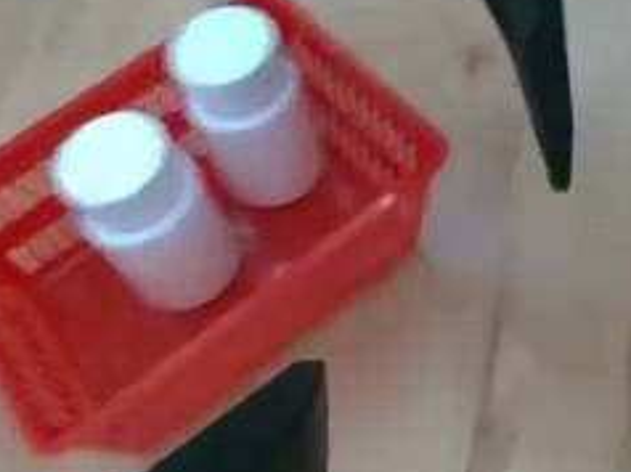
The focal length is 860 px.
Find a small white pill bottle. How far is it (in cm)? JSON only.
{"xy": [128, 184], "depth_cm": 25.9}
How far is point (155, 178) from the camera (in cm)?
26.2
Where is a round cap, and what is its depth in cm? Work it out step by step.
Position in the image: (229, 67)
Edges: (176, 81), (281, 43)
Size in pixels = √((281 − 176)² + (81 − 43)²) = 112 px
True size ≈ 3.6 cm
Depth = focal length × true size / size in pixels = 860 × 3.6 / 112 = 27.6 cm
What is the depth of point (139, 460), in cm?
29.1
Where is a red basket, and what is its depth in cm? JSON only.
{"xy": [88, 332], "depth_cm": 31.4}
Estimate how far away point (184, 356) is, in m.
0.246
